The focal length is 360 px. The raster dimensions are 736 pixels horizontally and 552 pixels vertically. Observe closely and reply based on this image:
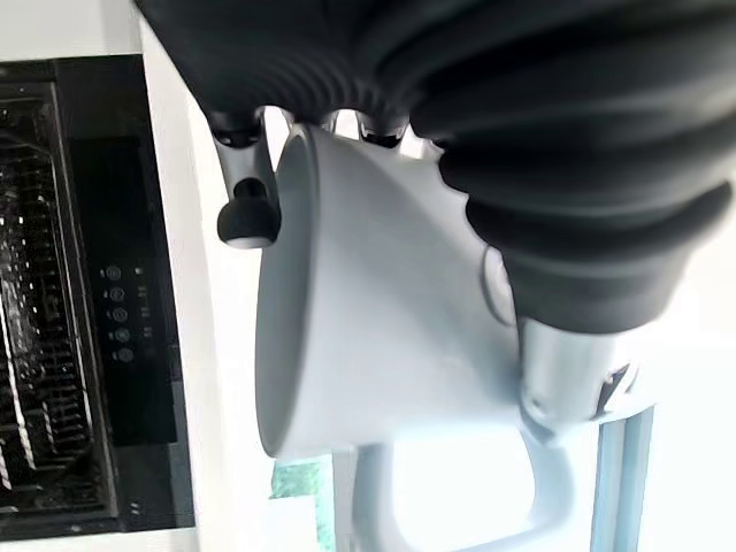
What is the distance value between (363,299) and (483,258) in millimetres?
35

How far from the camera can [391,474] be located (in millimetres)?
93

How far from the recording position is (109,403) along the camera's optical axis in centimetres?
40.7

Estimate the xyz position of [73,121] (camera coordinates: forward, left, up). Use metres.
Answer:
(0.369, 0.312, 0.182)

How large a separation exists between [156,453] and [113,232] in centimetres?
25.6

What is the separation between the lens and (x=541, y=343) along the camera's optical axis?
3.02 inches

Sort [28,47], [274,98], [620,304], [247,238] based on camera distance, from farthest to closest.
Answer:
1. [28,47]
2. [247,238]
3. [274,98]
4. [620,304]

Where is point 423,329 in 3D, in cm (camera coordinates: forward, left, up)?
(9.1, -1.3, -0.8)

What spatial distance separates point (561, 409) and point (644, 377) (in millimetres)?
26

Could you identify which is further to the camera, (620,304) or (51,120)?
(51,120)

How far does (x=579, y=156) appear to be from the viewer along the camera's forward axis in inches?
1.90

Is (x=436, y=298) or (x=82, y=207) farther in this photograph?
(x=82, y=207)

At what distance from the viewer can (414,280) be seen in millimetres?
91

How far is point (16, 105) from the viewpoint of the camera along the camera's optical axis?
363 mm

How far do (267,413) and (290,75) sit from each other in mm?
98

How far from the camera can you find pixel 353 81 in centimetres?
7.2

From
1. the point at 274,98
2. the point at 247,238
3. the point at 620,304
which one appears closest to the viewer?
the point at 620,304

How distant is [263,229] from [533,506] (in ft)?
0.41

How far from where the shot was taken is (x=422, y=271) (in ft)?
0.30

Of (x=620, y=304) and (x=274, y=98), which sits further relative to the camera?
(x=274, y=98)

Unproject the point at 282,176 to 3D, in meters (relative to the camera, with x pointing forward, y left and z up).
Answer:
(0.120, 0.031, 0.040)

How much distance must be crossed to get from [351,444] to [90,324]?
0.43 m

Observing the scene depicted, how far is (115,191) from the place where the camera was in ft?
1.25
